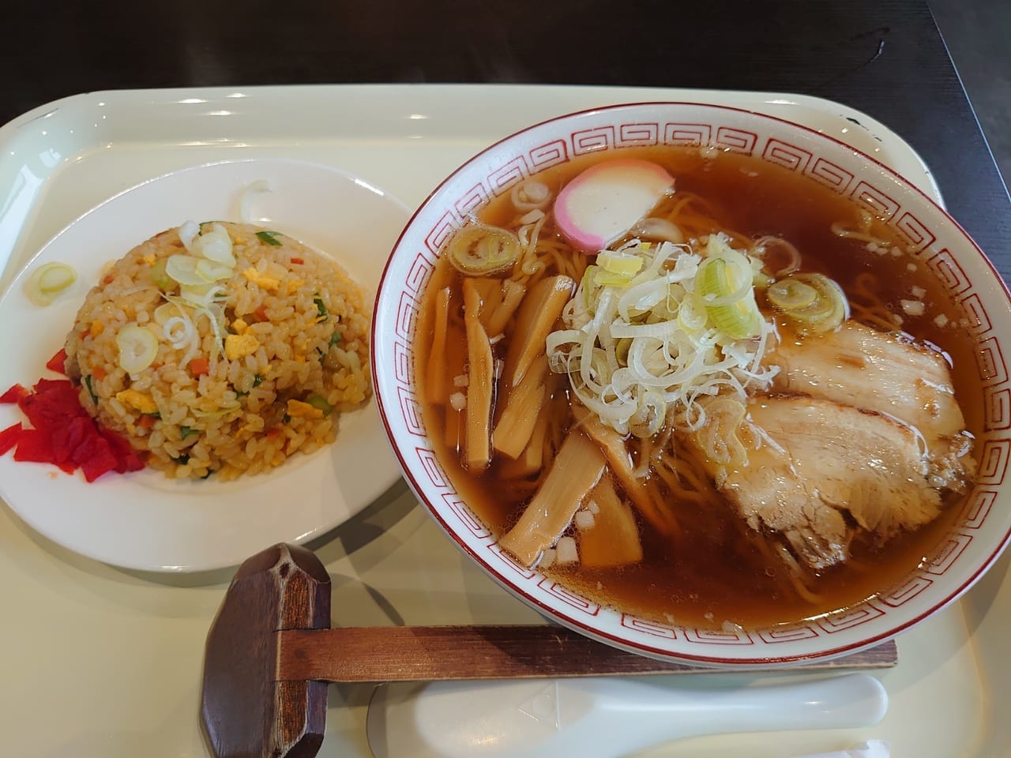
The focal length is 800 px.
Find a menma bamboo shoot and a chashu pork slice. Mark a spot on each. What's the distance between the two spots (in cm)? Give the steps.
Menma bamboo shoot: at (555, 498), depth ≈ 25.9 cm
Chashu pork slice: at (827, 475), depth ≈ 25.2 cm
Difference across the image ≈ 8.6 cm
Depth difference = 25.9 − 25.2 = 0.7 cm
Distance = √(difference across the image² + depth difference²) = √(8.6² + 0.7²) = 8.6 cm
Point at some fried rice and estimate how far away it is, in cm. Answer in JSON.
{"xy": [220, 350], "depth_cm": 32.5}
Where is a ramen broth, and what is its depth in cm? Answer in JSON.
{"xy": [715, 531], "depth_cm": 26.0}
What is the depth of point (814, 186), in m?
0.31
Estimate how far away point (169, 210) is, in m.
0.37
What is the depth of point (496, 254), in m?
0.30
